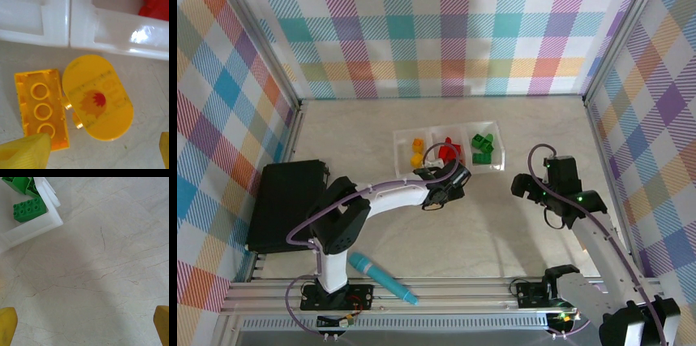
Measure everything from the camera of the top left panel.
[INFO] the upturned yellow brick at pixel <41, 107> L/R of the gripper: Left
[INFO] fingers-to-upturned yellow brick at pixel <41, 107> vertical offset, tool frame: Up: 9 millimetres
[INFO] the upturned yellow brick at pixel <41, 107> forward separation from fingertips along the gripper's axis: 23 millimetres
